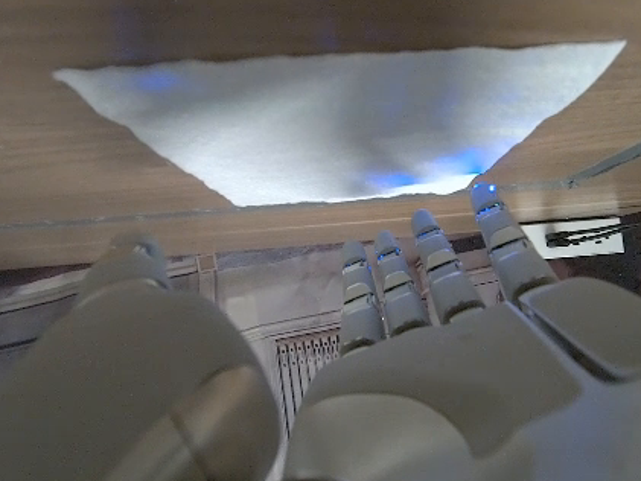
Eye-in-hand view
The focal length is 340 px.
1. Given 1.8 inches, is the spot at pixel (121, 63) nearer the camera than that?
nope
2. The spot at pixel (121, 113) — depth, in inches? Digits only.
4.3
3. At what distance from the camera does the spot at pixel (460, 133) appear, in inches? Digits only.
5.2
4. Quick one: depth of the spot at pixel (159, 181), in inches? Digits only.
7.0
